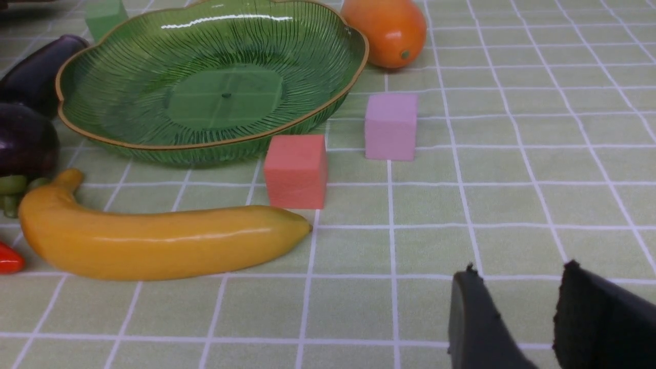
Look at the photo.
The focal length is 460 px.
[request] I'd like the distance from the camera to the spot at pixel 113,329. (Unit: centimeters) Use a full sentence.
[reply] The camera sees the spot at pixel 113,329 at a depth of 25.4 cm.
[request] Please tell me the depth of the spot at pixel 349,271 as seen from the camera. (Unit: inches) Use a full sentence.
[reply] The camera is separated from the spot at pixel 349,271 by 10.6 in.
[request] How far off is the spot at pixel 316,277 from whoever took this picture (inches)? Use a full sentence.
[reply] The depth of the spot at pixel 316,277 is 10.5 in.
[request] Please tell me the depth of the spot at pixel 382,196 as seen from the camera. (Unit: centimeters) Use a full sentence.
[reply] From where the picture was taken, the spot at pixel 382,196 is about 31.1 cm away.
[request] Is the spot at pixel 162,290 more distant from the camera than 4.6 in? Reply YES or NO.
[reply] YES
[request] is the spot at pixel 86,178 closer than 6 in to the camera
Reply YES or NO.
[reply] NO
